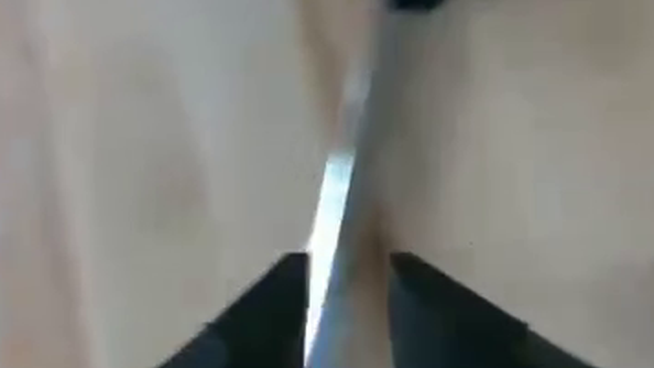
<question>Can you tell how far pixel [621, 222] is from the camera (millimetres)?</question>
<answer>146 millimetres from the camera.</answer>
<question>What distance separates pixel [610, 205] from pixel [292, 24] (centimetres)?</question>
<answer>Approximately 9.6 centimetres.</answer>
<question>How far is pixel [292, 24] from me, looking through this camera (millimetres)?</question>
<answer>Around 167 millimetres.</answer>
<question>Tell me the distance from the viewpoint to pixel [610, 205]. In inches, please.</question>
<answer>Looks like 5.8 inches.</answer>
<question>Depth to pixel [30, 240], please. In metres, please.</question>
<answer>0.168 metres or so.</answer>
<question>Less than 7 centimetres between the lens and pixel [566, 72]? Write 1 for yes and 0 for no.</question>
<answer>0</answer>
